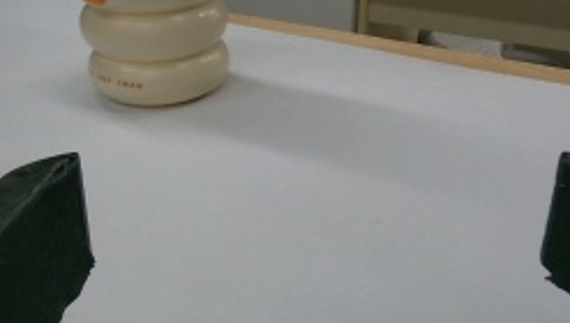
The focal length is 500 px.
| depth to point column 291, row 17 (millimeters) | 1623 |
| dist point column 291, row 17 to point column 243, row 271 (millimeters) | 1507 |
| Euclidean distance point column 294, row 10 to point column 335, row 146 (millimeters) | 1394 |
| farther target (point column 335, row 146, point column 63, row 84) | point column 63, row 84 |
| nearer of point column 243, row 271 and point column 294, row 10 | point column 243, row 271 |
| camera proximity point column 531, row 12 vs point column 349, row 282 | point column 349, row 282 |
